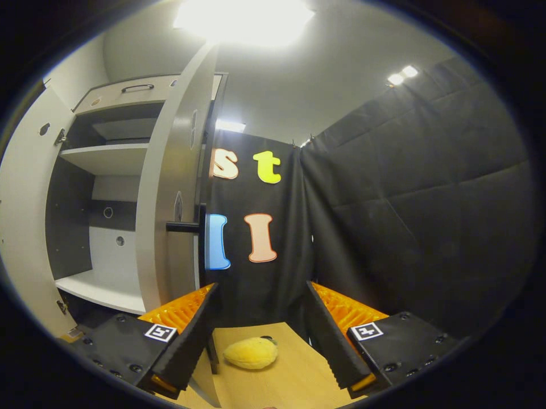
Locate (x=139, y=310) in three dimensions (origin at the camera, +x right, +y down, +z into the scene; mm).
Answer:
(-345, 316, 303)

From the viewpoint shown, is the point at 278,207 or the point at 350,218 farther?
the point at 278,207

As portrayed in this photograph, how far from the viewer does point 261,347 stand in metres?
0.452

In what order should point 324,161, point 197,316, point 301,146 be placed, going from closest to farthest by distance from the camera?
point 197,316 < point 324,161 < point 301,146

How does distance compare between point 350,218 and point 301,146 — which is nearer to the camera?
point 350,218

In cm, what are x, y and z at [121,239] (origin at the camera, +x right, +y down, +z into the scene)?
(-55.3, 14.4, 49.2)

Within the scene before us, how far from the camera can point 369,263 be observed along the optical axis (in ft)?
2.401

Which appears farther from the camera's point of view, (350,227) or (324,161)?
(324,161)

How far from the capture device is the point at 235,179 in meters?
1.056

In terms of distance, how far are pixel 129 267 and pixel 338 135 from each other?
130.2 cm

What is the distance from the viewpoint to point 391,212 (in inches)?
26.30

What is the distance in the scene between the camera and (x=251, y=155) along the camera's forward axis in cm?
117.7

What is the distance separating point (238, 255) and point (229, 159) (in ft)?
2.106

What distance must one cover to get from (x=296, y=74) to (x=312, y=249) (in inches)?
70.40

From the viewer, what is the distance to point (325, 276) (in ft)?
3.144

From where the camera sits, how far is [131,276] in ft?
1.574

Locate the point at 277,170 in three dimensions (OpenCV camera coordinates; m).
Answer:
(0.035, -0.264, 1.238)

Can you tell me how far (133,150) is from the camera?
364mm

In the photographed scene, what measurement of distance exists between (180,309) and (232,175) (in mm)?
1006

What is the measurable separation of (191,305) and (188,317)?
17mm

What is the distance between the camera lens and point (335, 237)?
3.138 ft

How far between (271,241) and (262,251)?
8.2 cm

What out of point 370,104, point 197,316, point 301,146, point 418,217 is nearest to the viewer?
point 197,316
